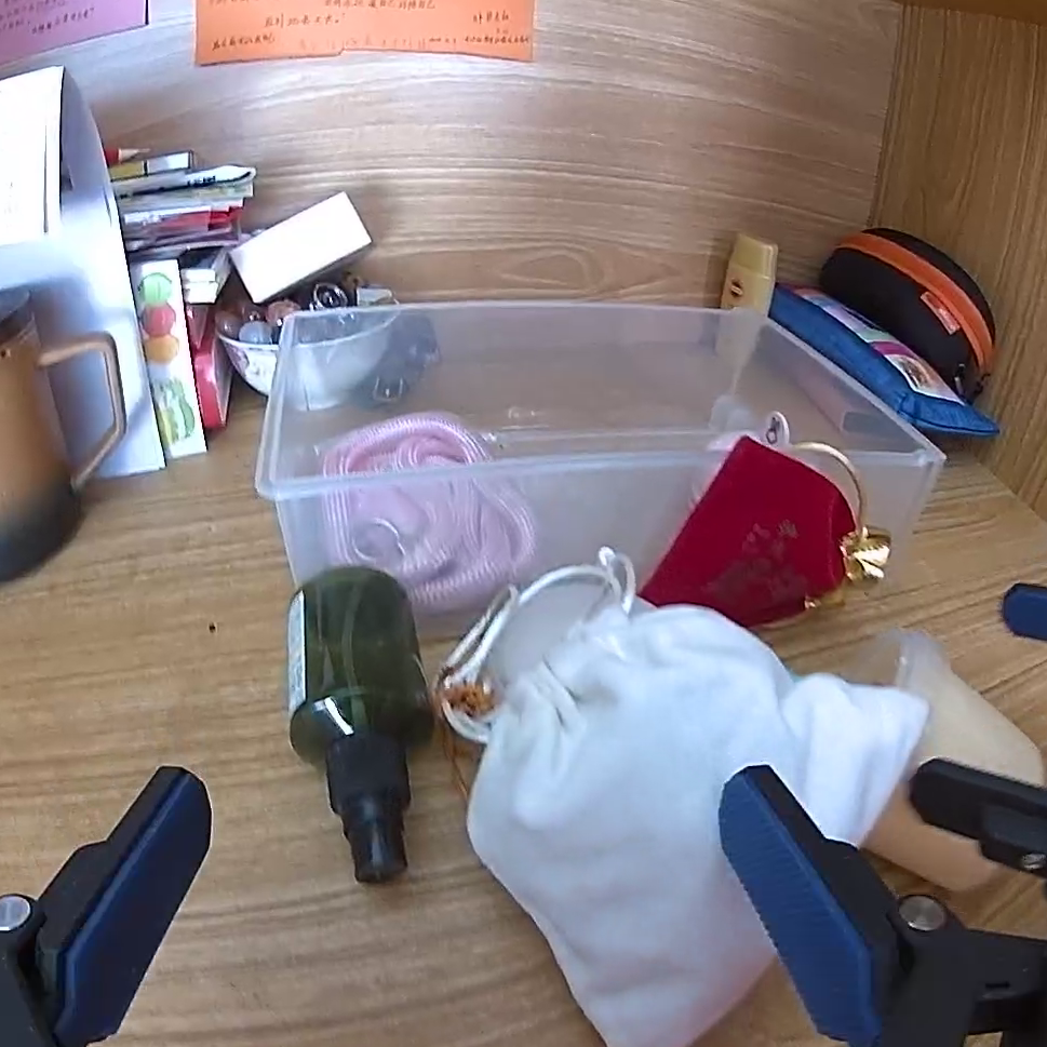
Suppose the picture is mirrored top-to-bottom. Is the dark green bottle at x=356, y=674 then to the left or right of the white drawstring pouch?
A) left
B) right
A

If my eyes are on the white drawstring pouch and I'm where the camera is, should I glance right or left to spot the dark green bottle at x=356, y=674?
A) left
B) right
A

